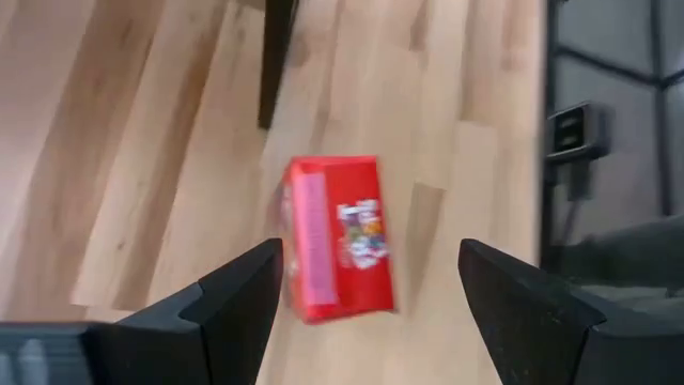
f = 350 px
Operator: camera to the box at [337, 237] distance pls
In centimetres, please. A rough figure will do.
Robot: 15
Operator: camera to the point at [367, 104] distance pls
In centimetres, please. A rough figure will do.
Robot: 31
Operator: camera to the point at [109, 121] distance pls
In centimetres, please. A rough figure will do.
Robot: 25
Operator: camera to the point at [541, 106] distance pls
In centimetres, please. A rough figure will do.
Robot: 37
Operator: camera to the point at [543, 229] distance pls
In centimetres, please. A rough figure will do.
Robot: 34
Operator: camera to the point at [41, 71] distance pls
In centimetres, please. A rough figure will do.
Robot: 24
